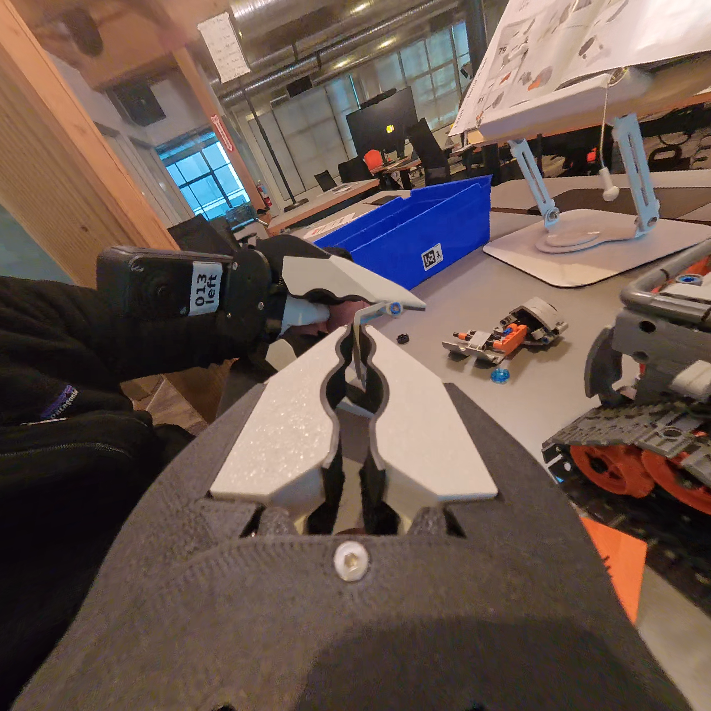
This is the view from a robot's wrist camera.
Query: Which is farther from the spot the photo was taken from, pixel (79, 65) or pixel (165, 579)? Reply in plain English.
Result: Looking at pixel (79, 65) and pixel (165, 579), the one further back is pixel (79, 65).
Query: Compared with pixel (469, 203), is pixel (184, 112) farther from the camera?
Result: Yes.
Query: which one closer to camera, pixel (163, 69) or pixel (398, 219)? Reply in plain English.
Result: In the comparison between pixel (163, 69) and pixel (398, 219), the closer to the camera is pixel (398, 219).
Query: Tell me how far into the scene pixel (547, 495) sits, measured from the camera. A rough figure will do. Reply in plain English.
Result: Along the camera's viewing axis, pixel (547, 495) is 6 cm out.
